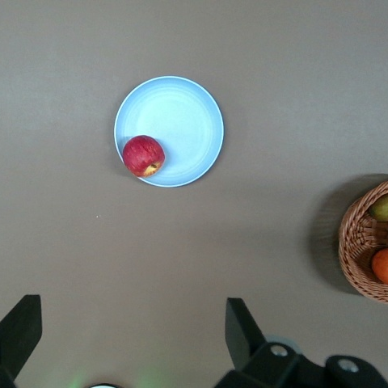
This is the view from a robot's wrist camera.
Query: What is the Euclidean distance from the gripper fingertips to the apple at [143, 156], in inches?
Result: Distance is 15.5 inches.
